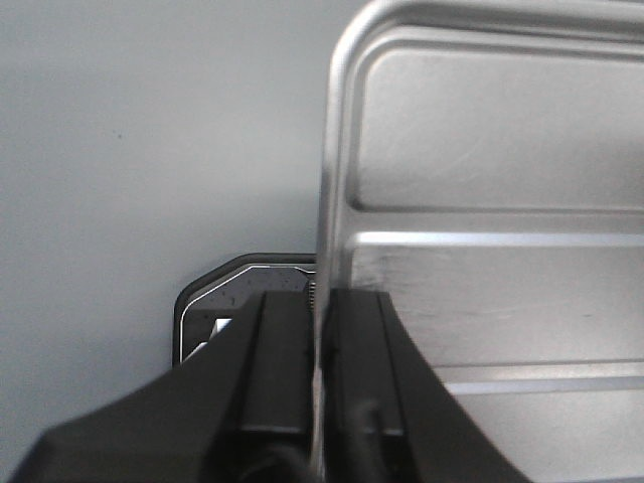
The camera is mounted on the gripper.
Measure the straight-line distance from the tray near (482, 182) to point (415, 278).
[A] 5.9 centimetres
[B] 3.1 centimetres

[B] 3.1 centimetres

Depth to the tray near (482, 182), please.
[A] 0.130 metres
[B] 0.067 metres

[A] 0.130 metres

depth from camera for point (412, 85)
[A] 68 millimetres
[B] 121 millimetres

[B] 121 millimetres

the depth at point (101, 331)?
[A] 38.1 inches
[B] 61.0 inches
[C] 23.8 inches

[A] 38.1 inches

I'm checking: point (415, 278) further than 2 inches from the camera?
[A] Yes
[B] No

[A] Yes

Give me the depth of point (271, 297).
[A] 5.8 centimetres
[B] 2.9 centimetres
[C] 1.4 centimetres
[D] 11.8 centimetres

[D] 11.8 centimetres

